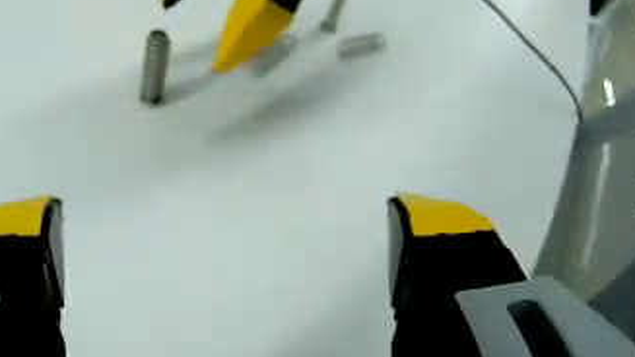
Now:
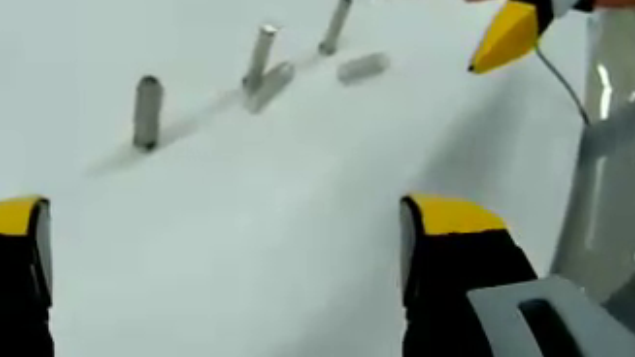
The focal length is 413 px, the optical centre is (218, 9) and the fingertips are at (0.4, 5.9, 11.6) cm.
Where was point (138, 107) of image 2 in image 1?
[146, 61]
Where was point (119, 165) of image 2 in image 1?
[126, 118]
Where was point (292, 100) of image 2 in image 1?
[293, 70]
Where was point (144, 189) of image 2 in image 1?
[149, 140]
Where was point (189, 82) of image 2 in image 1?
[195, 47]
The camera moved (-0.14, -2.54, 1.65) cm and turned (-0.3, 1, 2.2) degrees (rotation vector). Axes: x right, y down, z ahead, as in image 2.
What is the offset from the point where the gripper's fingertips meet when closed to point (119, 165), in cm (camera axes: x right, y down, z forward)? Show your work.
Same point in image 1: (126, 118)
Lens distortion: too large to triangulate
Depth by eye ≈ 23.8 cm
Right of the camera ≈ -6.1 cm
Down from the camera ≈ 9.7 cm
Offset = (right, down, depth) − fingertips = (-6.1, 9.7, 23.8) − (0.4, 5.9, 11.6) = (-6.5, 3.8, 12.2) cm
Would the fingertips close on that exact spot? no
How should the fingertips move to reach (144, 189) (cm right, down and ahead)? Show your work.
Same point in image 1: (149, 140)
Lens distortion: too large to triangulate
Depth by eye ≈ 22.8 cm
Right of the camera ≈ -4.4 cm
Down from the camera ≈ 10.7 cm
Offset = (right, down, depth) − fingertips = (-4.4, 10.7, 22.8) − (0.4, 5.9, 11.6) = (-4.8, 4.8, 11.2) cm
Would the fingertips close on that exact spot? no
